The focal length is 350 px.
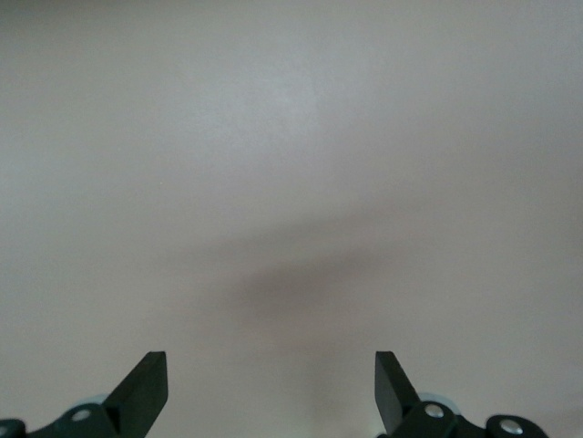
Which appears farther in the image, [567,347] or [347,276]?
[567,347]

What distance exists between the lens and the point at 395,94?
0.55m

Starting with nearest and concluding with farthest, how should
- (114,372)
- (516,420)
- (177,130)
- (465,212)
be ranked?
(516,420) → (177,130) → (465,212) → (114,372)

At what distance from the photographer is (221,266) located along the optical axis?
0.59 m

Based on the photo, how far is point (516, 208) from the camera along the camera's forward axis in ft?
1.93

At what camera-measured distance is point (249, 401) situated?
0.65 meters

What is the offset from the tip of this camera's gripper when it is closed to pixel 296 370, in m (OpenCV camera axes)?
(0.014, 0.204, 0.474)

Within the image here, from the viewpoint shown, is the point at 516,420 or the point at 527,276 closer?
the point at 516,420

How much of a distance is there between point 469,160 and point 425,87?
0.450 ft

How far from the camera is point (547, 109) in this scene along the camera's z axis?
555 mm

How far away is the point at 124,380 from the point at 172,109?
1.610 ft

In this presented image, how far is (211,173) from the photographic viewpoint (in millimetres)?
563

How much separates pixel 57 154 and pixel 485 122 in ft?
2.23

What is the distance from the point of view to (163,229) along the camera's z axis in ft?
1.90

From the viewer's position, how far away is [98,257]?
586 mm

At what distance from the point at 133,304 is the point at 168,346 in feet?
0.32

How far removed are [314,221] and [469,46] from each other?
358 millimetres

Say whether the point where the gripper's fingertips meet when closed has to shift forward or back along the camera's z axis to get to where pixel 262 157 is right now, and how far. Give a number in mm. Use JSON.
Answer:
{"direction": "forward", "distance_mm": 395}

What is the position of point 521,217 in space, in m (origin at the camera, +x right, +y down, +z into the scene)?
(0.383, -0.009, 0.590)

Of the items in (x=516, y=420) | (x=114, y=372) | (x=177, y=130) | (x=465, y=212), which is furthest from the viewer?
(x=114, y=372)

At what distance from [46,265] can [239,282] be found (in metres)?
0.32

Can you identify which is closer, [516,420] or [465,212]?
[516,420]

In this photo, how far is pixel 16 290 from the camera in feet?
1.95

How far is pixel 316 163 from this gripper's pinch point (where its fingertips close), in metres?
0.43

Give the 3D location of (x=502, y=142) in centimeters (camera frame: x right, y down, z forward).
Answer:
(33.5, -12.9, 56.4)

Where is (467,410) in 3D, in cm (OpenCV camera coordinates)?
(32.9, 35.5, 66.5)

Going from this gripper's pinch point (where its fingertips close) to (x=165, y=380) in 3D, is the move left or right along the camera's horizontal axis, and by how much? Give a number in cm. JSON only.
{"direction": "left", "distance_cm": 4.6}
